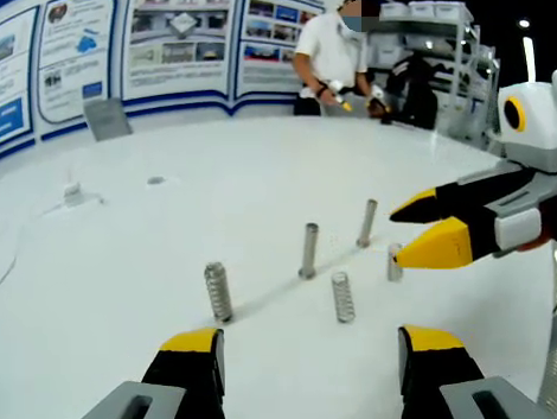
Out of point (114, 272) and point (288, 87), the one further from the camera is point (288, 87).
As the crow flies, point (465, 261) to point (288, 87) is 2.6 m.
Point (442, 91) has a depth from the camera of 2.1 m.
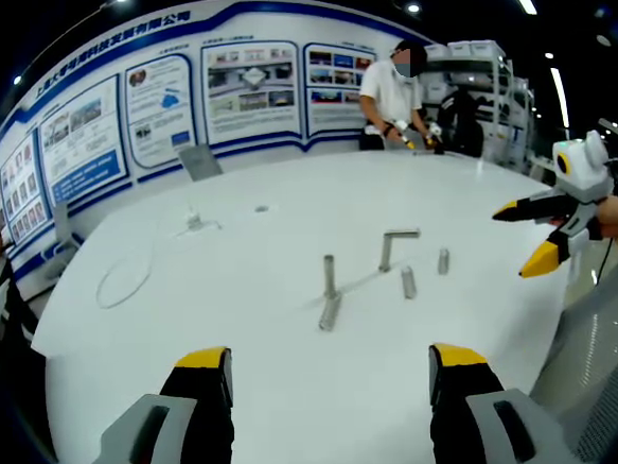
Out of point (151, 311) and point (351, 95), the one further from the camera is point (351, 95).
As the crow flies, point (366, 207) to point (457, 78) is 3.9 m.
Point (457, 78) has a depth from the camera of 2.4 m.
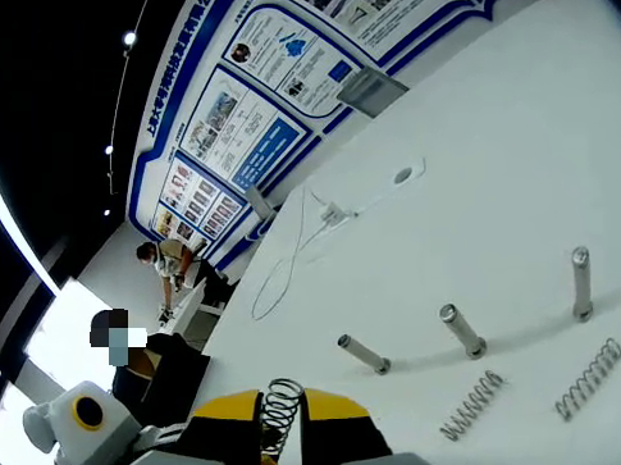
Out of point (131, 217) and point (362, 106), the one further from the camera is point (131, 217).
As the crow flies, point (167, 146) to point (325, 109) is 1.9 m.
Point (325, 109) has a depth from the camera of 2.1 m.
